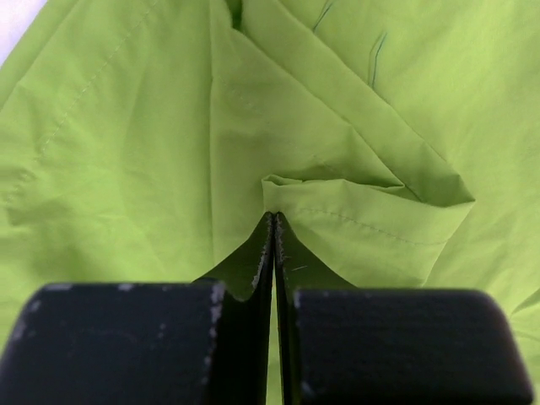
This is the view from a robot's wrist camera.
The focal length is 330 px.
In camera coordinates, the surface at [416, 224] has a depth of 15.4 centimeters.
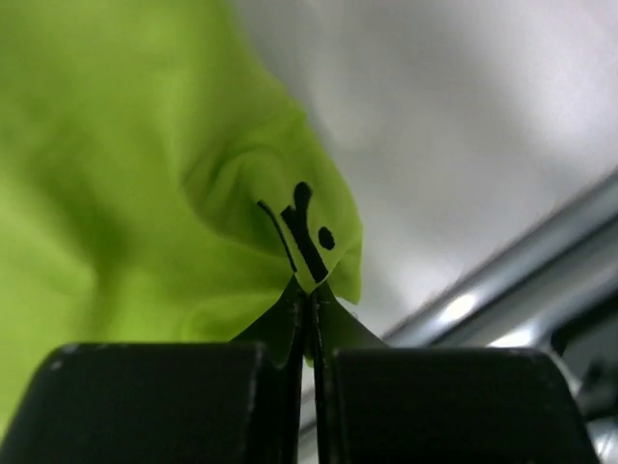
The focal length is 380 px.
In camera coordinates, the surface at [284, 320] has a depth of 9.5 centimeters.
